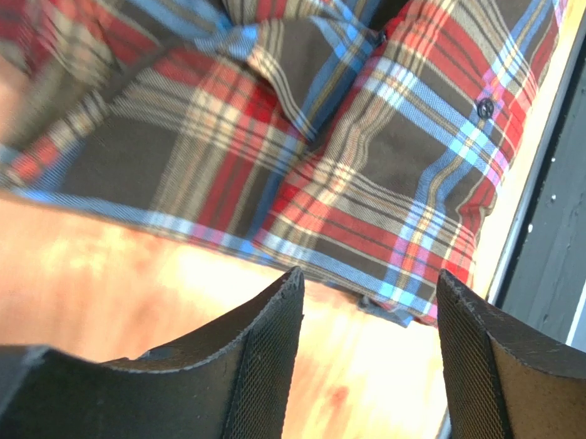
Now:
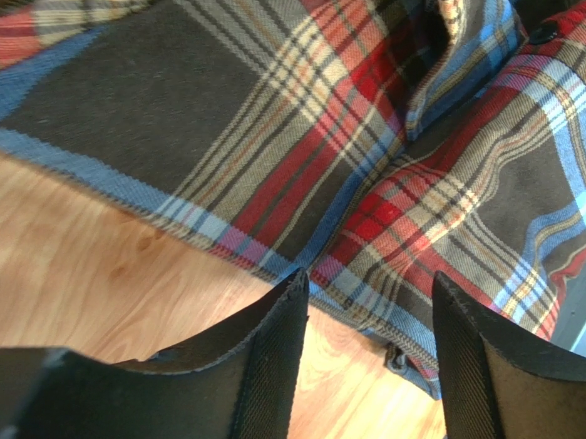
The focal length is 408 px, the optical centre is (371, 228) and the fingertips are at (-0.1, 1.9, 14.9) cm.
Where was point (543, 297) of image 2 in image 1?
[445, 226]
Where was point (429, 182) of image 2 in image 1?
[312, 165]
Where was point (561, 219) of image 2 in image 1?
[446, 164]
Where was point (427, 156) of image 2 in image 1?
[319, 148]
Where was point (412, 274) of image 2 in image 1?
[324, 228]
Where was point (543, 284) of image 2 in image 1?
[441, 216]
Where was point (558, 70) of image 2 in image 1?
[385, 64]
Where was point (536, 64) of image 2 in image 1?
[373, 63]
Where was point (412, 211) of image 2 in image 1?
[307, 187]
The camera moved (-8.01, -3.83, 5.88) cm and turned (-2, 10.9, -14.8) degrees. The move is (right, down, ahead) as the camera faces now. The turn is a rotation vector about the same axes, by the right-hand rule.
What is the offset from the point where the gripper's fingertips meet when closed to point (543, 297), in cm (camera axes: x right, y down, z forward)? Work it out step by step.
Match in image 1: (445, 226)
Lens distortion: small
Corrected for the turn = (445, 226) rotated by (2, -10.9, 14.8) degrees = (367, 221)
Disparity in x = 367 - 543 = -176 px
Pixels from centre = 367 - 371 = -4 px
Depth = (focal length · move right - pixels from centre · move ahead) / disparity = (408 · (-8.01) - (-4) · 5.88) / (-176) = (-3268.08 - (-23.52)) / (-176) = -3244.56 / (-176) = 18.4 cm
Right of the camera = (x - centre x) · depth / focal length = (543 - 371) · 18.4 / 408 = 7.8 cm
Down from the camera = (y - centre y) · depth / focal length = (297 - 228) · 18.4 / 408 = 3.1 cm
From the fingertips = (right, down, depth) - fingertips = (7.8, 3.1, 18.4) - (-0.1, 1.9, 14.9) = (7.9, 1.2, 3.5) cm
Between the fingers? no
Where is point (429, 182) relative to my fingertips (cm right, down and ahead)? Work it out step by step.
Match in image 1: (312, 165)
Lens distortion: small
Corrected for the turn = (312, 165) rotated by (2, -10.9, 14.8) degrees = (251, 123)
Disparity in x = 251 - 429 = -178 px
Pixels from centre = 251 - 371 = -120 px
Depth = (focal length · move right - pixels from centre · move ahead) / disparity = (408 · (-8.01) - (-120) · 5.88) / (-178) = (-3268.08 - (-705.6)) / (-178) = -2562.48 / (-178) = 14.4 cm
Right of the camera = (x - centre x) · depth / focal length = (429 - 371) · 14.4 / 408 = 2.0 cm
Down from the camera = (y - centre y) · depth / focal length = (182 - 228) · 14.4 / 408 = -1.6 cm
From the fingertips = (right, down, depth) - fingertips = (2.0, -1.6, 14.4) - (-0.1, 1.9, 14.9) = (2.1, -3.5, -0.5) cm
Between the fingers? no
